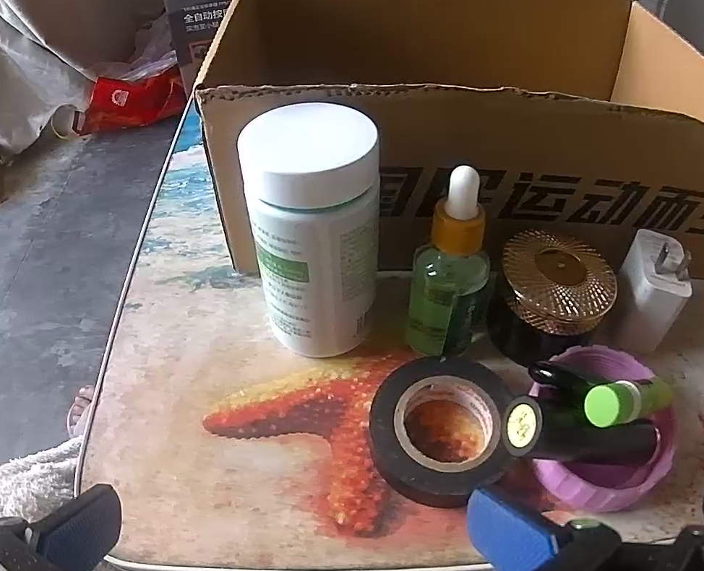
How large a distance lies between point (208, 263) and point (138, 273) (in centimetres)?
4.4

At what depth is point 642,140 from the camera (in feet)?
0.75

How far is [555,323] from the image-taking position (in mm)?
231

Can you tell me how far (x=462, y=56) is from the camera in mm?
420

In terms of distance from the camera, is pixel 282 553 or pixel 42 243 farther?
pixel 42 243

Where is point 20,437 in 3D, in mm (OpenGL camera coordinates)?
(-545, -237, -741)

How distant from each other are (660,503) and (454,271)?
5.78 inches

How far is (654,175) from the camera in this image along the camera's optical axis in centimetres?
24.4

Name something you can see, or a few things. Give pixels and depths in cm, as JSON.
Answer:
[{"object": "green tube", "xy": [623, 403], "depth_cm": 17.6}, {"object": "white pill bottle", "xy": [316, 233], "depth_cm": 20.2}, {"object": "purple lid", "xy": [616, 471], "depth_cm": 20.2}, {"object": "white charger", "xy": [652, 294], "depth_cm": 23.6}, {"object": "gold-lidded jar", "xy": [554, 294], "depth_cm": 23.1}, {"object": "open cardboard box", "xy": [493, 190], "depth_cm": 25.6}]

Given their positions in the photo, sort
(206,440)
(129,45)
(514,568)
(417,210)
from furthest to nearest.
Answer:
(129,45) > (417,210) > (206,440) > (514,568)

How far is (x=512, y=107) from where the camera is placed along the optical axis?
22.0 centimetres

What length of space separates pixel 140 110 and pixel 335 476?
1.28 m

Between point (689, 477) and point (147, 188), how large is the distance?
3.793ft

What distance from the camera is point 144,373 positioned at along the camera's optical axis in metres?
0.26

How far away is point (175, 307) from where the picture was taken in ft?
0.94

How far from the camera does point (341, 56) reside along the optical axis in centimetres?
41.8

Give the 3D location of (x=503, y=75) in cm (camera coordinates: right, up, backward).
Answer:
(13.3, 18.4, -43.0)

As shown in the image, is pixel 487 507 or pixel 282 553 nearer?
pixel 487 507
